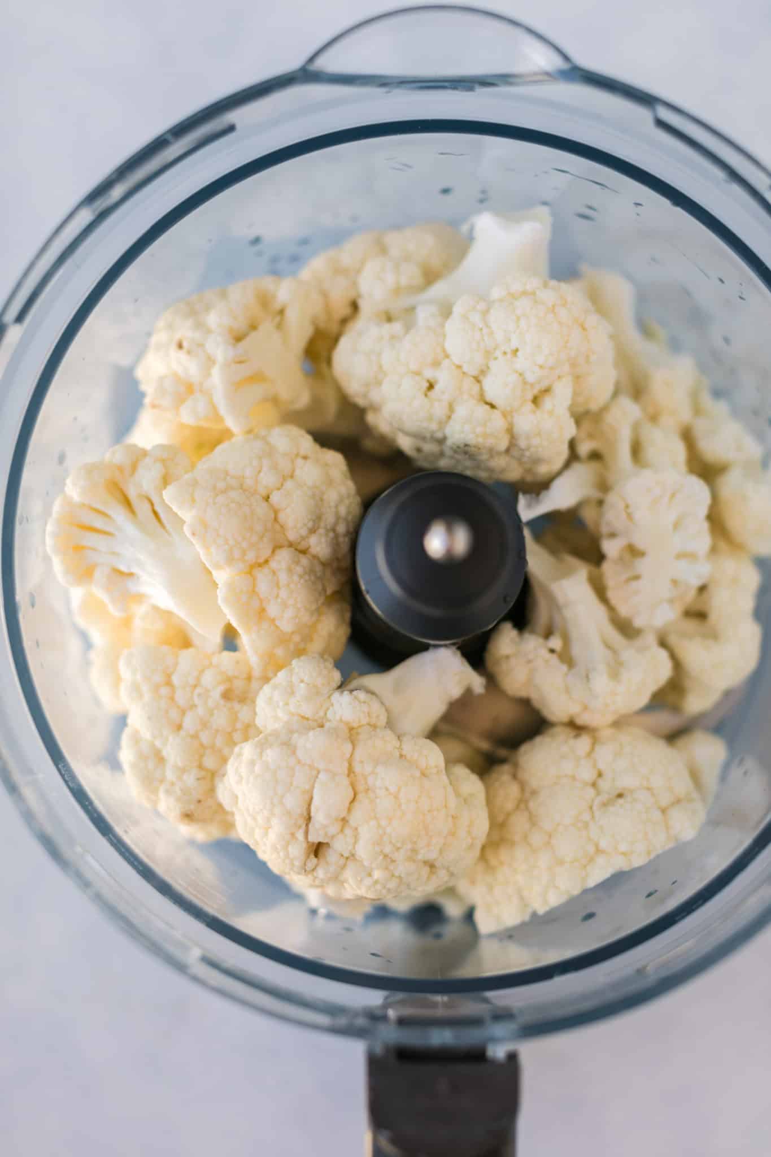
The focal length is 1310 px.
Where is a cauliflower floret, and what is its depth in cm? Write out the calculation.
Position in the image: (481, 377)
Opposite edges: (344, 389), (610, 368)
Size in the image = sqrt((610 - 344)**2 + (389 - 368)**2) = 267 px
Physical size ~ 6.5 cm
Distance from the camera = focal length * physical size / size in the image = 1310 * 6.5 / 267 = 31.9 cm
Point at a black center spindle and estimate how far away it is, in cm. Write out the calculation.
Position in the image: (435, 566)
Opposite edges: (375, 656), (490, 487)
Size in the image = sqrt((490 - 375)**2 + (656 - 487)**2) = 204 px
Physical size ~ 4.6 cm
Distance from the camera = focal length * physical size / size in the image = 1310 * 4.6 / 204 = 29.5 cm
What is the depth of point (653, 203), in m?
0.34
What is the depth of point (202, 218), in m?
0.35
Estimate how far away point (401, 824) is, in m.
0.30
